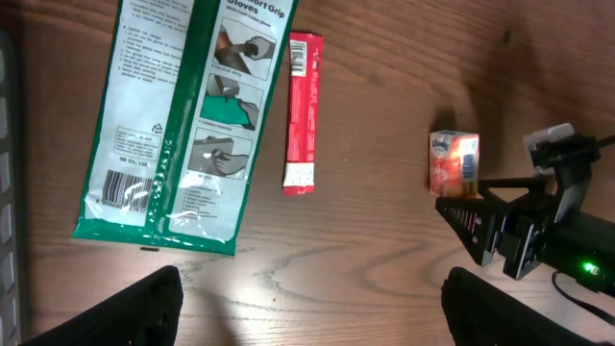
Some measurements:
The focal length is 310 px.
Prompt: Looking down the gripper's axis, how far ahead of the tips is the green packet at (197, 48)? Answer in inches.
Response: approximately 8.2 inches

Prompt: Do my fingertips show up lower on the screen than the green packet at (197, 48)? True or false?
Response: true

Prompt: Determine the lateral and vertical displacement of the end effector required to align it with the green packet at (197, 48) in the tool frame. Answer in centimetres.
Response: 9.4 centimetres left, then 5.2 centimetres up

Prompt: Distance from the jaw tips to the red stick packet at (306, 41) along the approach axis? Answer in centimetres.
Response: approximately 24.7 centimetres

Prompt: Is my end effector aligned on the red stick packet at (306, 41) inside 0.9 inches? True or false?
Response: false

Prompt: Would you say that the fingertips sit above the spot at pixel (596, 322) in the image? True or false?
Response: true

